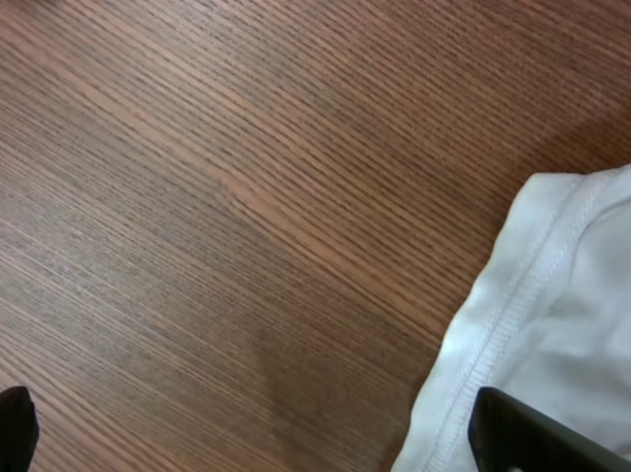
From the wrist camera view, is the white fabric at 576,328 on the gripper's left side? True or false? false
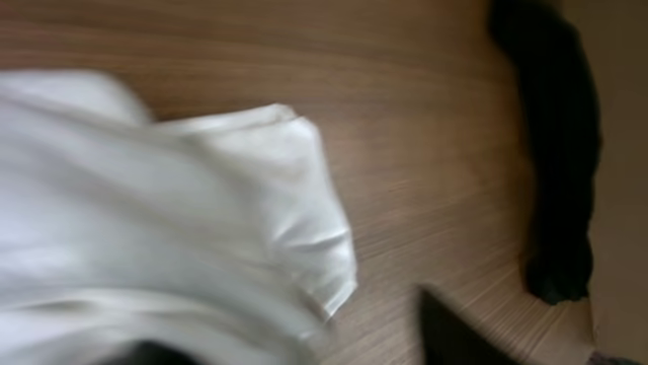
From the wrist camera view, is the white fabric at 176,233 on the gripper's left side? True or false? true
